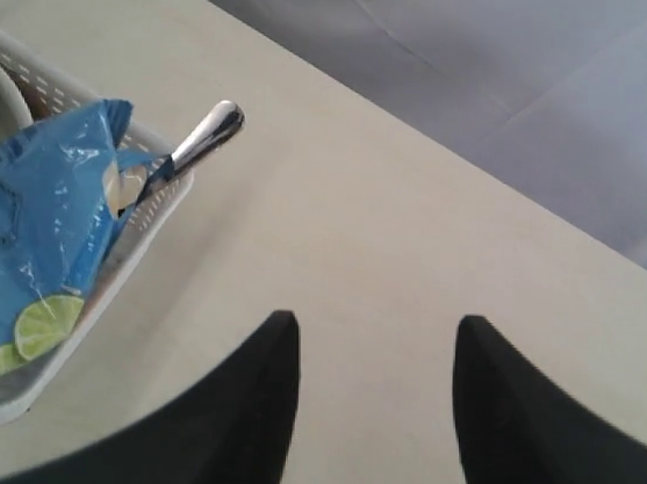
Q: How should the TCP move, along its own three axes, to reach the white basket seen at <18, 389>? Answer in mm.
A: The gripper should go 133 millimeters to the left, 69 millimeters down and 85 millimeters forward.
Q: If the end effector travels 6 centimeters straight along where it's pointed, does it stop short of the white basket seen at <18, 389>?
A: Yep
